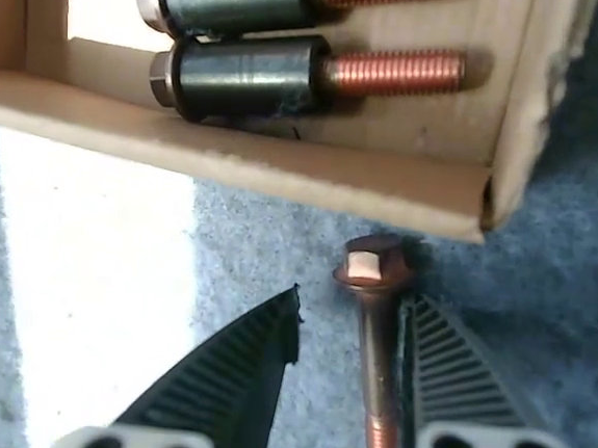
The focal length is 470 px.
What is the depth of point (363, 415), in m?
0.127
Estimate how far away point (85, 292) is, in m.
0.151
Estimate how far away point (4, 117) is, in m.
0.092
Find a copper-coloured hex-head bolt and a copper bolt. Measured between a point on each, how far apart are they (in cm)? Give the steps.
Copper-coloured hex-head bolt: pixel (374, 272), depth ≈ 10.6 cm
Copper bolt: pixel (429, 71), depth ≈ 9.5 cm
Offset across the image ≈ 4.3 cm
Depth offset = 10.6 - 9.5 = 1.1 cm
Total distance = √(offset across the image² + depth offset²) = √(4.3² + 1.1²) = 4.4 cm
